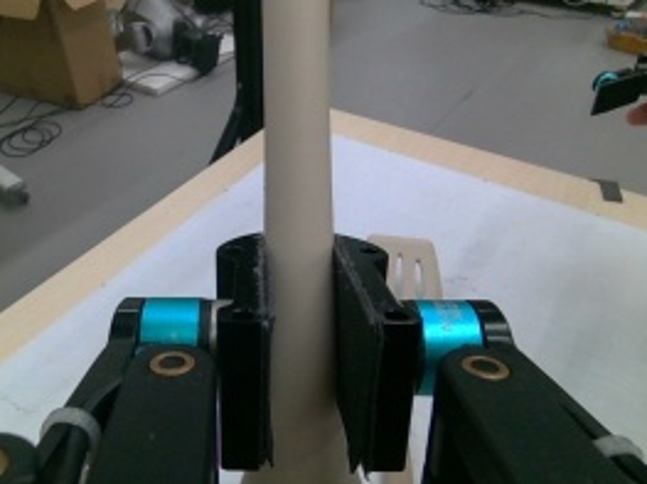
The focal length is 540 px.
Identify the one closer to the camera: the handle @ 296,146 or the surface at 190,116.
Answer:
the handle @ 296,146
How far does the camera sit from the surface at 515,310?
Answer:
approx. 0.526 m
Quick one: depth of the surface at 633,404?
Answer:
approx. 0.455 m
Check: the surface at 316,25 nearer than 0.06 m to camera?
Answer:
no
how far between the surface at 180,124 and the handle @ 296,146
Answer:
approx. 2.151 m
